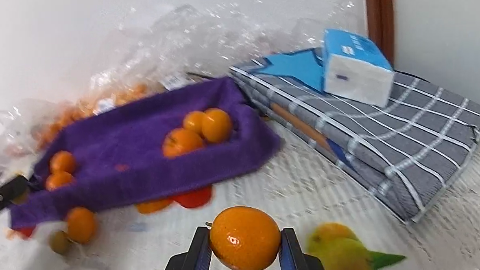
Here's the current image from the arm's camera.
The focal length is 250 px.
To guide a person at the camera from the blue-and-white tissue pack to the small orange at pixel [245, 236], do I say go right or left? Left.
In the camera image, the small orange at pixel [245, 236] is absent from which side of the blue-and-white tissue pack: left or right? Right.
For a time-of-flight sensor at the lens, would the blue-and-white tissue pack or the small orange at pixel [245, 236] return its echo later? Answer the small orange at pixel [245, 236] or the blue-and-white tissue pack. The blue-and-white tissue pack.
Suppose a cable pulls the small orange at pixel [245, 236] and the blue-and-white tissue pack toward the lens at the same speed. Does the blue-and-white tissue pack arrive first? No.
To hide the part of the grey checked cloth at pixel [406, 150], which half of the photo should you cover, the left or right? Right.
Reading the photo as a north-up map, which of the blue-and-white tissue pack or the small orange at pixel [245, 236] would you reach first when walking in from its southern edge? The small orange.
